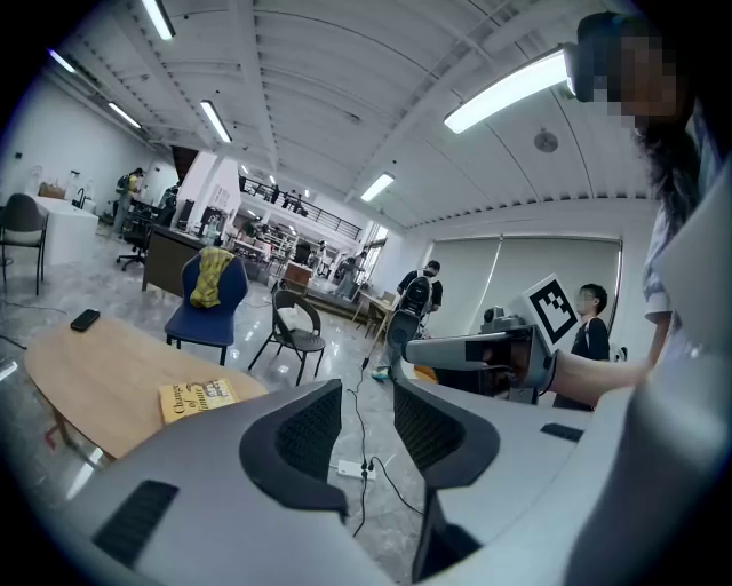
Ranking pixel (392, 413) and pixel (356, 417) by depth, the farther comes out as pixel (392, 413).
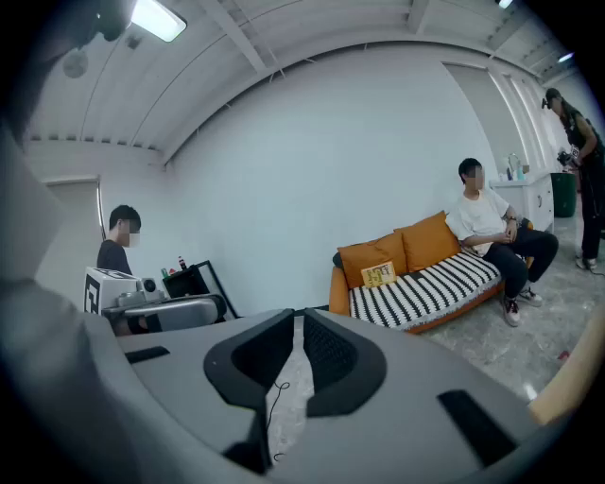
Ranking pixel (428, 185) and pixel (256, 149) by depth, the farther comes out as pixel (256, 149).
